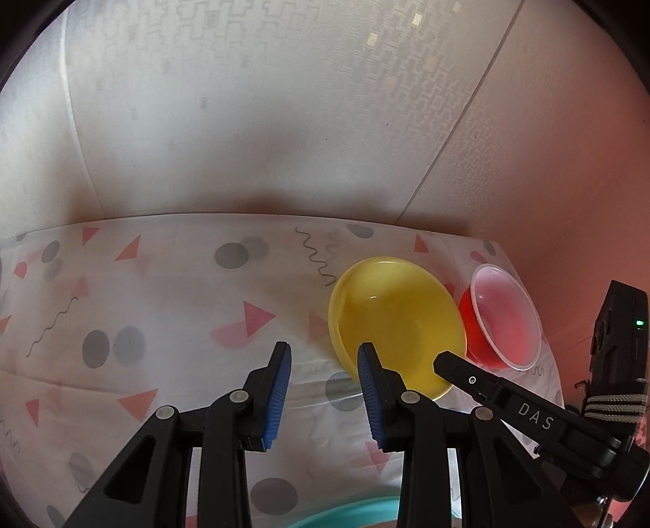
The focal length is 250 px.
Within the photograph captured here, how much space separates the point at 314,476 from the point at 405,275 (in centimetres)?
17.1

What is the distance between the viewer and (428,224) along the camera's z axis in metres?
0.37

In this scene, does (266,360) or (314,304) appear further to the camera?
(314,304)

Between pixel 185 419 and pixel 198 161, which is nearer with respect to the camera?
pixel 185 419

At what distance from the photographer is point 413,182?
0.951 feet

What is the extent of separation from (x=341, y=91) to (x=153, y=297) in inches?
9.24

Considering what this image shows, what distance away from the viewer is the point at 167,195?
209 millimetres

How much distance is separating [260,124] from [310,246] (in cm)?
12.6

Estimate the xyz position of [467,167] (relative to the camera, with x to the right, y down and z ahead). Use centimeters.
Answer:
(20.0, -16.0, 27.6)

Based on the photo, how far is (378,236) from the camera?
0.881 feet

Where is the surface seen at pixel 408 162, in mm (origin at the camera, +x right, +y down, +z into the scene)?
(101, -144, 258)

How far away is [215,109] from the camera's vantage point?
0.15m

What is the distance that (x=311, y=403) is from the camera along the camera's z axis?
162 mm

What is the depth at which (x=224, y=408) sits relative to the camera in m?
0.07

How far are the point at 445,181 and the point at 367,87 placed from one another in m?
0.18

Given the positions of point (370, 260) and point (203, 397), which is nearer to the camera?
point (203, 397)

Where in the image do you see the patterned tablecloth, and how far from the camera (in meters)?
(163,293), 0.173 meters

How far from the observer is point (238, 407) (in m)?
0.07
